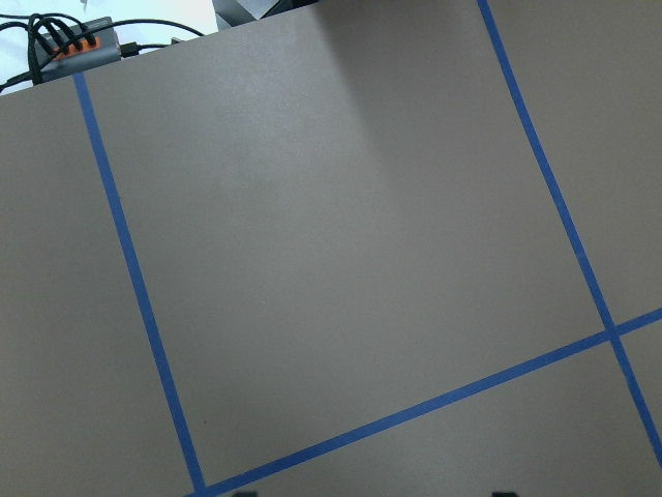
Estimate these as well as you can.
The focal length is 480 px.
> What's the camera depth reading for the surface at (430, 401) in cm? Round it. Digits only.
43
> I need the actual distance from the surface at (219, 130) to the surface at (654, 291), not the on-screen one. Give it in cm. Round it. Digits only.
44
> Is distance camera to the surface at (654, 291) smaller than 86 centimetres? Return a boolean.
True
